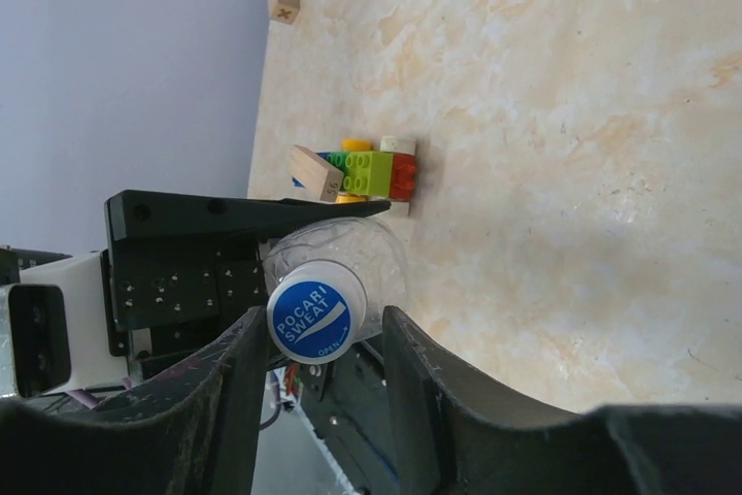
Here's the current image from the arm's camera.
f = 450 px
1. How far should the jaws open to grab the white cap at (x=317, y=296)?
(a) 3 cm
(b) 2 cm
(a)
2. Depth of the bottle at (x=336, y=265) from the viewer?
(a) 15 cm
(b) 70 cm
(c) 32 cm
(a)
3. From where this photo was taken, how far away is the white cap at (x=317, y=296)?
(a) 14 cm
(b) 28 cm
(a)
